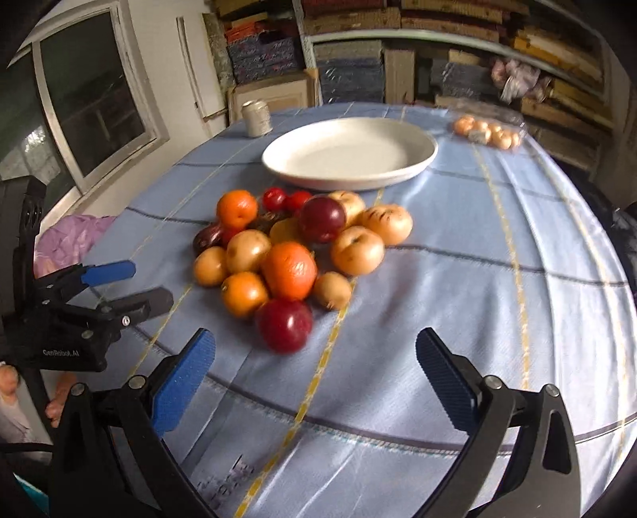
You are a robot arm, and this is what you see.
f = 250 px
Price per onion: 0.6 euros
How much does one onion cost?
One onion costs 0.6 euros.
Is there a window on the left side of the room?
Yes, there is.
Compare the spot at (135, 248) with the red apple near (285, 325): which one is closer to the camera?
The red apple near (285, 325), by the look of it.
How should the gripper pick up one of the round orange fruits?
Close the jaws gently around its sides so the fruit isn't bruised or squashed.
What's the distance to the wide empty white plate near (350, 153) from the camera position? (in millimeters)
Estimated at 362 mm.
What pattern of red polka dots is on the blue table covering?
No red polka dots; it has yellow lines.
